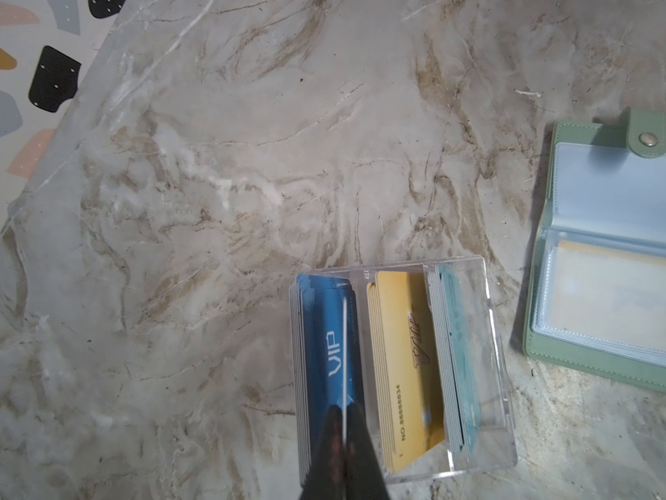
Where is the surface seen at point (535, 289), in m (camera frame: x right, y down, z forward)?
(0.134, 0.025, 0.180)

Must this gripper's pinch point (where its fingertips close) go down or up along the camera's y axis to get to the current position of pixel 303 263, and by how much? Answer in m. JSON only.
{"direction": "up", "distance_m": 0.044}

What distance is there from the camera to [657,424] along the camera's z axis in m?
0.162

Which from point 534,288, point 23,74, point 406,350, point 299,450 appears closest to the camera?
point 299,450

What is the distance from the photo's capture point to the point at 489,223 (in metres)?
0.201

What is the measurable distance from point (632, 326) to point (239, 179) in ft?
0.961

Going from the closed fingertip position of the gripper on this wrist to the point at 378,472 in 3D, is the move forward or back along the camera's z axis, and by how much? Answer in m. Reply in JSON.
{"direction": "back", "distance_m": 0.026}

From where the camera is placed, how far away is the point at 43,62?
0.289 metres

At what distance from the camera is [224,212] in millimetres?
241

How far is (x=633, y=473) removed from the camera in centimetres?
16.0

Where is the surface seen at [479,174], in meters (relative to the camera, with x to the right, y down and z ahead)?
(0.109, -0.052, 0.209)

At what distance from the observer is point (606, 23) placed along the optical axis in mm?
213

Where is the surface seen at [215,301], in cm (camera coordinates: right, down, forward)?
(-9.4, 3.9, 22.8)

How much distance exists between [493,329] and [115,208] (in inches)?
12.79

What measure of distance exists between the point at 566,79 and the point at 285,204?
0.755 ft

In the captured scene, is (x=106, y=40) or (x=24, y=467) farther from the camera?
(x=106, y=40)

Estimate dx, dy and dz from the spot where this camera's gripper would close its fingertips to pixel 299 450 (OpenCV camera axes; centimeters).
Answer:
(-1.7, 3.0, 3.2)

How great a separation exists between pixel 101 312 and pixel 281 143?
0.667 ft

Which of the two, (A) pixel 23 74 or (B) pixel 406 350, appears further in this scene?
(A) pixel 23 74

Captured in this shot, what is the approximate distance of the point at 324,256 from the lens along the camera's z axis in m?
0.219

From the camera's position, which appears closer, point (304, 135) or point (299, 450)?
point (299, 450)

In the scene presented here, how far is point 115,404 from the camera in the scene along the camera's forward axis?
0.744 ft

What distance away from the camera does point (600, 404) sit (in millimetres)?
169

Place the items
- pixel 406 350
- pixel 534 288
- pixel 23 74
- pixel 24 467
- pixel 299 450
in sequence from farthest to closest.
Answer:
pixel 23 74 > pixel 24 467 > pixel 534 288 > pixel 406 350 > pixel 299 450

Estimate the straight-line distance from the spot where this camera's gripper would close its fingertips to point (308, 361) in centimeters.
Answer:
4.1

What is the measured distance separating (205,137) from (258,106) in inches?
2.12

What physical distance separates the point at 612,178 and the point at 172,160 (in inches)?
13.35
